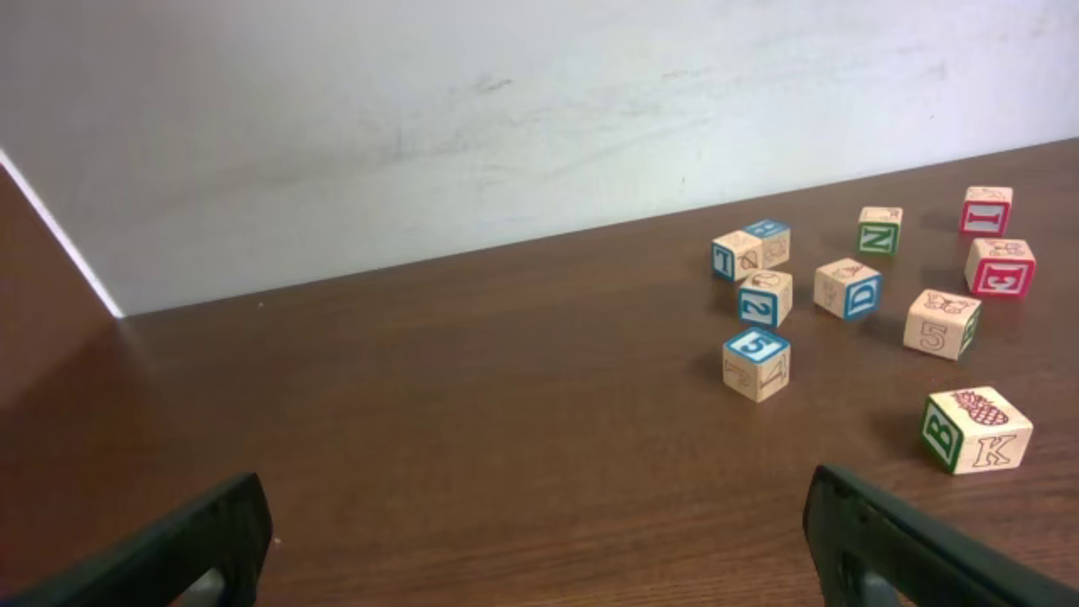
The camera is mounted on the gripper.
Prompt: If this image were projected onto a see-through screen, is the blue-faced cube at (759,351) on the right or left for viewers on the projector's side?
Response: right

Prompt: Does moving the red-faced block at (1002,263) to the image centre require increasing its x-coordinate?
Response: no

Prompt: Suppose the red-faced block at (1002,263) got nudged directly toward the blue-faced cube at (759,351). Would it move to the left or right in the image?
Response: left

